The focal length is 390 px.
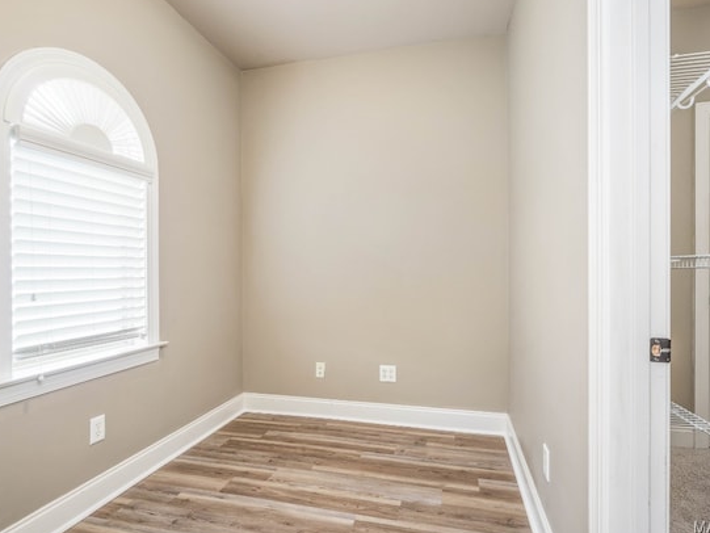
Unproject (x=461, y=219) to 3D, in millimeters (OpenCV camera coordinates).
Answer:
(768, -337, 2778)

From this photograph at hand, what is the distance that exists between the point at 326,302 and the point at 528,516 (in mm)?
1831

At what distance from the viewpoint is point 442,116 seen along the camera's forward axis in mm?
2784

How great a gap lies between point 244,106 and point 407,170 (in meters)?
1.47

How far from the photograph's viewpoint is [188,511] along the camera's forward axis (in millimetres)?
1899

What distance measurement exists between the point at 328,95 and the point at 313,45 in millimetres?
354

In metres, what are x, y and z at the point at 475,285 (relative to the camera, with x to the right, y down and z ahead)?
(0.87, 0.14, 2.77)

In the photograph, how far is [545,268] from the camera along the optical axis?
65.5 inches

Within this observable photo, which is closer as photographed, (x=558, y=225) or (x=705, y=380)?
(x=558, y=225)

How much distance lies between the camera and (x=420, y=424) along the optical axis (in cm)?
286

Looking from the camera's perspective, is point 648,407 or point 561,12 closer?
point 648,407

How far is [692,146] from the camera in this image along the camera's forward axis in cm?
243

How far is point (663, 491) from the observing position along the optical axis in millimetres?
1023

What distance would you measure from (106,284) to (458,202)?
2247 mm

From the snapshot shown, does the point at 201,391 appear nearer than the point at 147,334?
No

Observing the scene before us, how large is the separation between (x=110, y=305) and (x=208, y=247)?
84 cm

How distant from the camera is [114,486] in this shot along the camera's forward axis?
2038 millimetres

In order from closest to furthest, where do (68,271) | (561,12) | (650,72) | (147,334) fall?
(650,72) < (561,12) < (68,271) < (147,334)

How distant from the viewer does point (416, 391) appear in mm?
2881

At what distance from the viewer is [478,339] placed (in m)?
2.78

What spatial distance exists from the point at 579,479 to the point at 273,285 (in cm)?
242

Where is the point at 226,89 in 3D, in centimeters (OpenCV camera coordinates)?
(-100, -138, 300)

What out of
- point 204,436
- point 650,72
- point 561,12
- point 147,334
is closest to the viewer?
point 650,72
